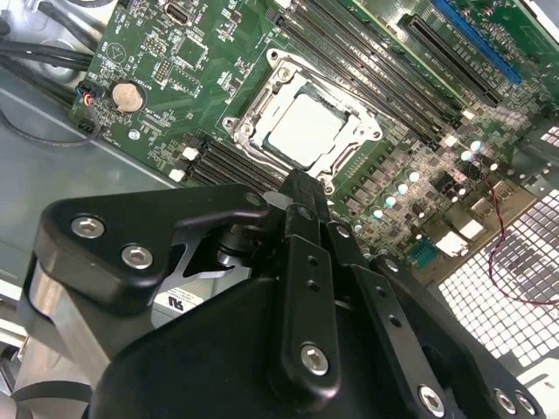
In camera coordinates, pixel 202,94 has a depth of 0.242 metres.
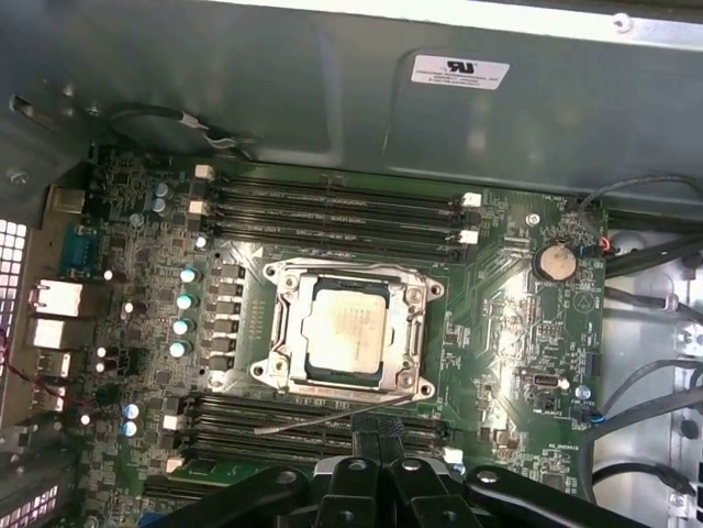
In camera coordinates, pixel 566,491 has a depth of 0.240 metres.
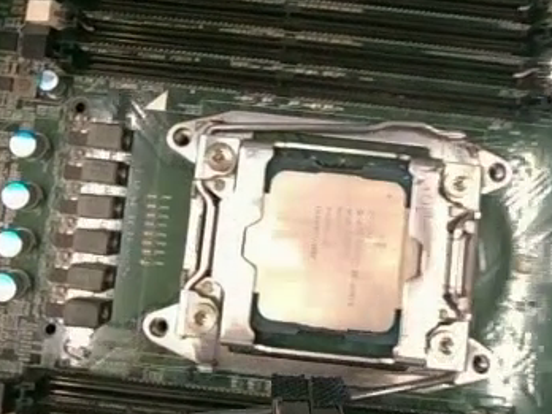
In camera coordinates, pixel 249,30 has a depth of 0.189 metres.
